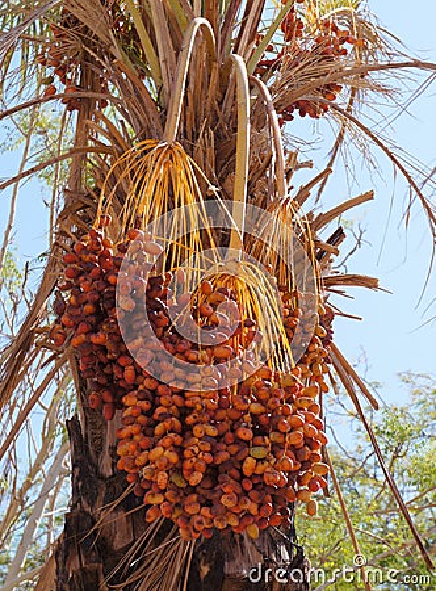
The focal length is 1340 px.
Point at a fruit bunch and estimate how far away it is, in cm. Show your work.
Pixel: (193, 388)
Edges: (78, 243), (309, 514)
Size in pixels = √((309 − 78)² + (514 − 243)²) = 356 px
Physical size ≈ 59.0 cm
Distance from the camera = focal length × physical size ÷ size in pixels = 1340 × 59.0 ÷ 356 = 222.1 cm
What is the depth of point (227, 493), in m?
2.128
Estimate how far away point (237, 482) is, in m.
2.153
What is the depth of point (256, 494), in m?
2.157
